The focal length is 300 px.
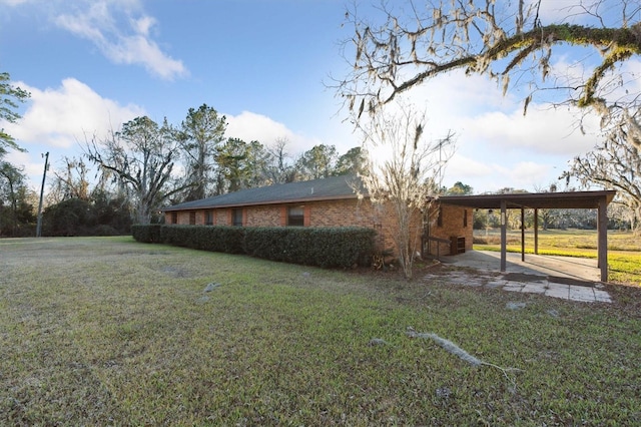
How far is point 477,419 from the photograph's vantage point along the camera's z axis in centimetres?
219

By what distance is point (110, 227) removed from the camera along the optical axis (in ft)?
89.9

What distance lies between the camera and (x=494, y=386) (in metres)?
2.60

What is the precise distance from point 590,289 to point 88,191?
123ft

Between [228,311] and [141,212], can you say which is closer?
[228,311]

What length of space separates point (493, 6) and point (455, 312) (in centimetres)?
527

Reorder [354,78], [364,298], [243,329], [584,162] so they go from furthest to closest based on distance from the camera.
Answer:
[584,162] > [354,78] > [364,298] > [243,329]

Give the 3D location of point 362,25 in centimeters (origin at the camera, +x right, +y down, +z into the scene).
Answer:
(85, -384, 608)

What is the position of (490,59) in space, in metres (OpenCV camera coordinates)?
(3.12, -2.83, 5.47)

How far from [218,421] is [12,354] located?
2.69 metres

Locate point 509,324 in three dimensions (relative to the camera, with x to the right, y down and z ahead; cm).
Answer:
(262, 154, 412)

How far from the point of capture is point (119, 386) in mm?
2555

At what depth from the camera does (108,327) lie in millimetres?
3898

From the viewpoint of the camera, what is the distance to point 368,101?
6.79 meters

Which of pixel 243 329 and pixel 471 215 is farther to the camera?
pixel 471 215

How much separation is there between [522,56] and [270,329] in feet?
21.2

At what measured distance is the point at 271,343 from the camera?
11.2 ft

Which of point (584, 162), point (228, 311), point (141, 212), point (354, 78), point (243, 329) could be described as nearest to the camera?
point (243, 329)

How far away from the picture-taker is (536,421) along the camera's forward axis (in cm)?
216

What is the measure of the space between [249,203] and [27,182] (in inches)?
1188

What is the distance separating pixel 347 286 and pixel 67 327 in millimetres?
4681

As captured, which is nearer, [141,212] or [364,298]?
[364,298]

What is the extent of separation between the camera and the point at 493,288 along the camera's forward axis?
632 cm
